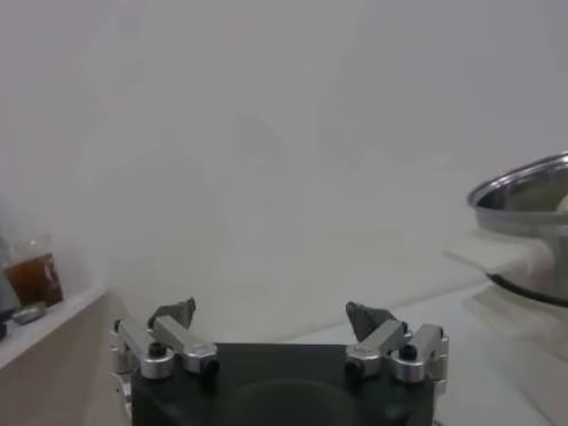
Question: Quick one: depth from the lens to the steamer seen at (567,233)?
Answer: 11.1 inches

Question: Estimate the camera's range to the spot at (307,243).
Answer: 27.8 inches

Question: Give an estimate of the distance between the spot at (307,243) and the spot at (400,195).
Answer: 7.4 inches

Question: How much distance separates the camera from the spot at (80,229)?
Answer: 27.7 inches

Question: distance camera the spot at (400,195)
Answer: 27.2 inches

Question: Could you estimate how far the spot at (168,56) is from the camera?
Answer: 25.9 inches

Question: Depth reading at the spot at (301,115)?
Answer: 26.5 inches

